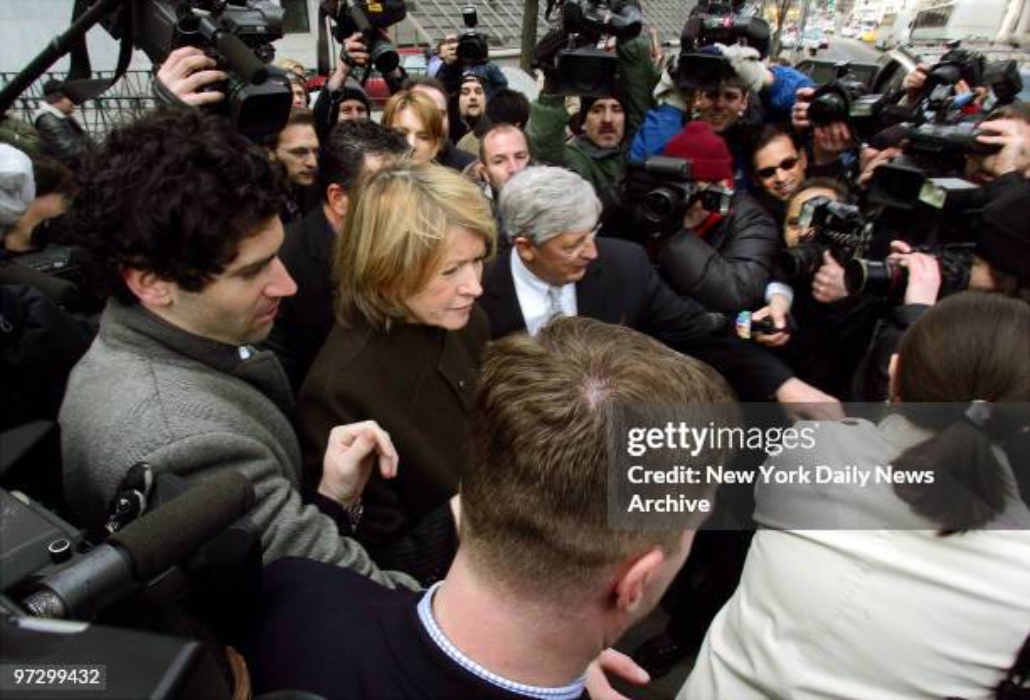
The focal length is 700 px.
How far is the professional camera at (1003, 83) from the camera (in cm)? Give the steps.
Edges: (998, 60), (1010, 104)
Physical size ≈ 24.8 cm
Size in pixels = √((1010 − 998)² + (104 − 60)²) = 46 px
Depth = focal length × physical size / size in pixels = 700 × 24.8 / 46 = 377.4 cm
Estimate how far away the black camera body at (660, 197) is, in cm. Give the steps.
Edges: (660, 155), (660, 236)
Physical size ≈ 30.7 cm
Size in pixels = 236 − 155 = 81 px
Depth = focal length × physical size / size in pixels = 700 × 30.7 / 81 = 265.3 cm
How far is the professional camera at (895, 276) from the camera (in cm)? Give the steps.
Edges: (846, 281), (971, 267)
Physical size ≈ 37.9 cm
Size in pixels = √((971 − 846)² + (281 − 267)²) = 126 px
Depth = focal length × physical size / size in pixels = 700 × 37.9 / 126 = 210.6 cm
